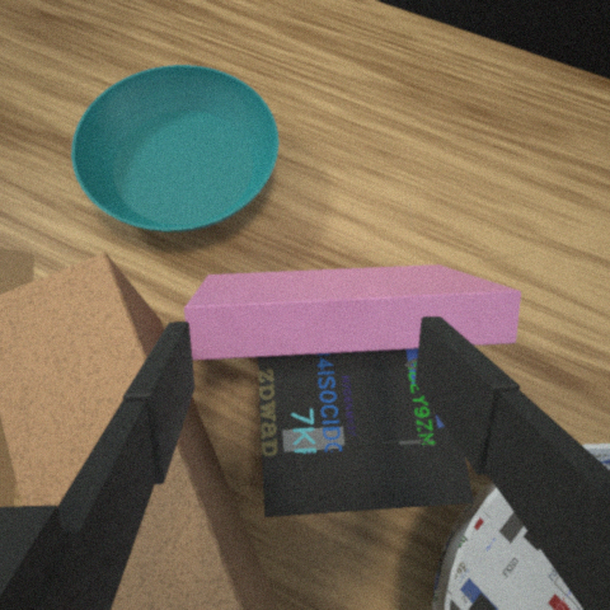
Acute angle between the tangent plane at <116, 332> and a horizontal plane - 0°
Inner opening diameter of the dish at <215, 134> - 111 millimetres
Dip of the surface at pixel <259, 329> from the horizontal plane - 34°
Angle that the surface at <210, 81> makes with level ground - 61°
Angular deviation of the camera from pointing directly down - 21°
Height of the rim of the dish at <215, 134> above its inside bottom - 20 millimetres
